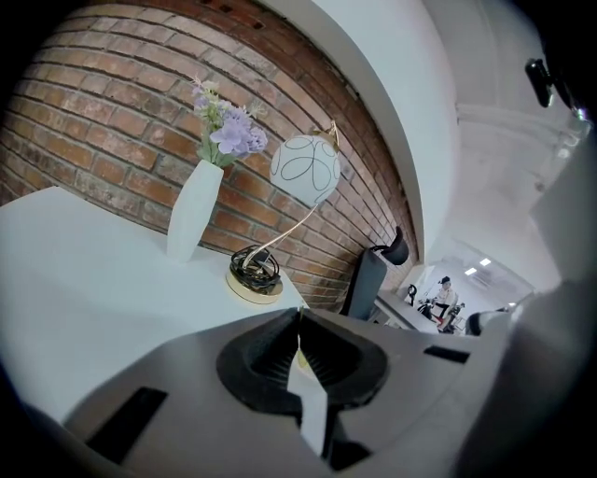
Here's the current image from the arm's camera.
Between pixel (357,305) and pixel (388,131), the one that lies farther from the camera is pixel (357,305).
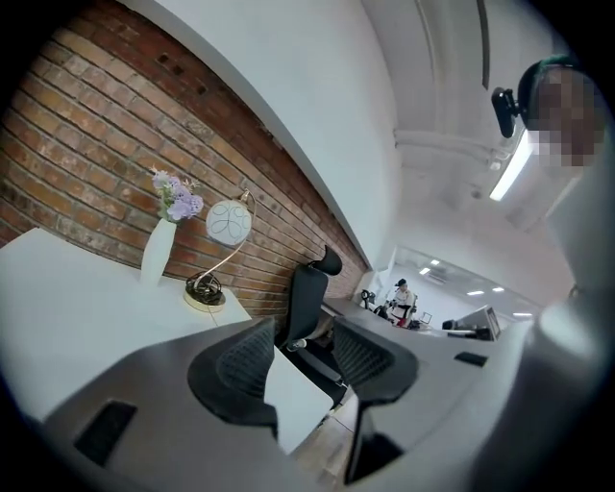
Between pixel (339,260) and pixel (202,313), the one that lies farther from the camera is pixel (339,260).
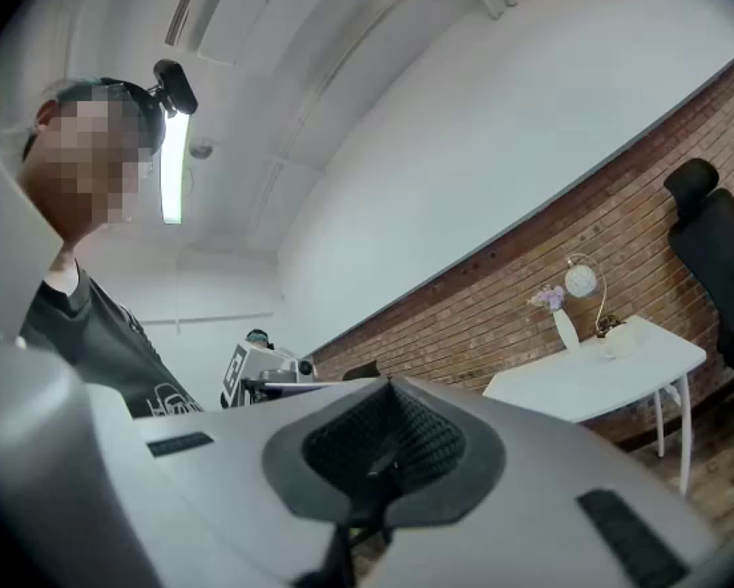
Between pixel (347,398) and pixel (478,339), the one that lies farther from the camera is pixel (478,339).
